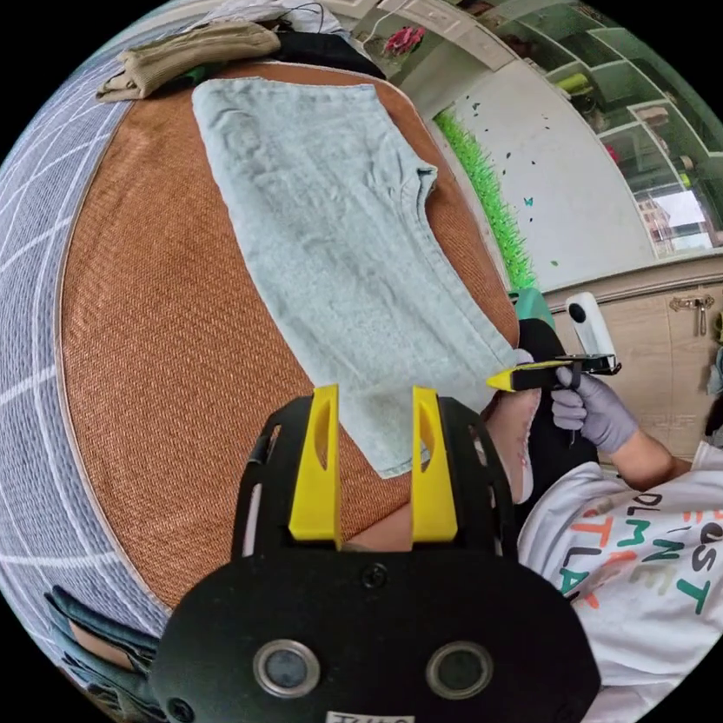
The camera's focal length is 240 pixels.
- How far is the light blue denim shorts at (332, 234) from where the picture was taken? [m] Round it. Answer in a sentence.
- Measured from the camera, the light blue denim shorts at (332, 234) is 0.39 m away.
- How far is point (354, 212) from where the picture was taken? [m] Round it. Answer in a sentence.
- Measured from the camera, point (354, 212) is 0.42 m away.
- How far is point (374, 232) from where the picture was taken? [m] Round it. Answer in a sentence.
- Measured from the camera, point (374, 232) is 0.43 m away.
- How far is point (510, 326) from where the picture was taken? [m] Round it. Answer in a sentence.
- Measured from the camera, point (510, 326) is 0.56 m away.
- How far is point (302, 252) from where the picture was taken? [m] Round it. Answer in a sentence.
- Measured from the camera, point (302, 252) is 0.35 m away.
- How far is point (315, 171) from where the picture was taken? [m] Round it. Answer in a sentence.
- Measured from the camera, point (315, 171) is 0.40 m away.
